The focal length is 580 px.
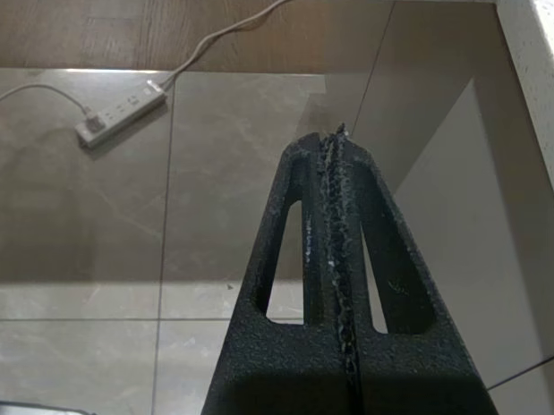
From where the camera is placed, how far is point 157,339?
107.9 cm

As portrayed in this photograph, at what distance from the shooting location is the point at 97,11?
57.00 inches

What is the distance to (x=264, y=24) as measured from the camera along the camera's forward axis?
4.856 feet

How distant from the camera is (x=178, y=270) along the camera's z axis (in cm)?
114.5

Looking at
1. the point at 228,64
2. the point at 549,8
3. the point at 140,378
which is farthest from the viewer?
the point at 228,64

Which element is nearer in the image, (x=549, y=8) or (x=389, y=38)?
(x=549, y=8)

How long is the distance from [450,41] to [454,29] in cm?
1.4

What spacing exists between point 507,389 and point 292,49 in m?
1.139

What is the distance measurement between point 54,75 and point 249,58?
0.465 m

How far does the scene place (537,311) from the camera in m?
0.406

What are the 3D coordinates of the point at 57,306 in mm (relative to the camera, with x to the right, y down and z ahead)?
(-412, 185, 1090)

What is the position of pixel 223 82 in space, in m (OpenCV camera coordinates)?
(-0.127, -0.298, 1.370)

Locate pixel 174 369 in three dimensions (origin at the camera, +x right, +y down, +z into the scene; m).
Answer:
(-0.186, 0.293, 1.058)

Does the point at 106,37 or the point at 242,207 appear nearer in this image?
the point at 242,207

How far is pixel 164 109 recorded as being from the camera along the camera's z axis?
1.321 metres

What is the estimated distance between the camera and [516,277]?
0.434m

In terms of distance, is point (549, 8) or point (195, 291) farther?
point (195, 291)

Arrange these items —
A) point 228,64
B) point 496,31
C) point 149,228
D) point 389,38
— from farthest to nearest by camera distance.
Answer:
1. point 228,64
2. point 149,228
3. point 389,38
4. point 496,31

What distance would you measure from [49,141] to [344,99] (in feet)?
2.109

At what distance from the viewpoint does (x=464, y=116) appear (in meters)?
0.520

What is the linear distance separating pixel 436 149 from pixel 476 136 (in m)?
0.105

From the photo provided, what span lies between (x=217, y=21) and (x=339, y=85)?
462mm

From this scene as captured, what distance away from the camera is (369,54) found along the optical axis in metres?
0.904
